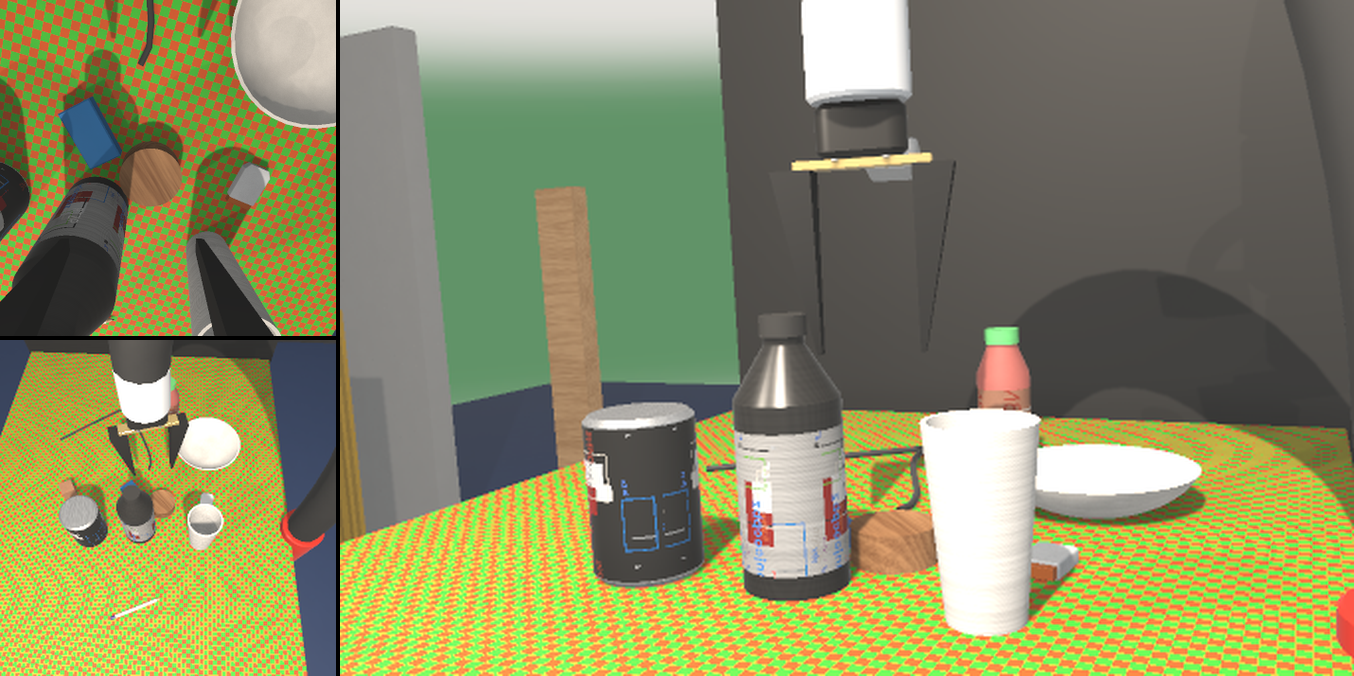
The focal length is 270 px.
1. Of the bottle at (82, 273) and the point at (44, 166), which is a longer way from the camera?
the point at (44, 166)
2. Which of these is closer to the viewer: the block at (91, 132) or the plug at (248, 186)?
the block
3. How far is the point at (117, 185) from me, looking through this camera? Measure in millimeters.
~284 mm
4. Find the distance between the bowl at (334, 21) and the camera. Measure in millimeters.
~238 mm
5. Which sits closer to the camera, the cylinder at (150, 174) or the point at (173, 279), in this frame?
the cylinder at (150, 174)
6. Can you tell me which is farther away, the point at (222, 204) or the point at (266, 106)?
the point at (222, 204)
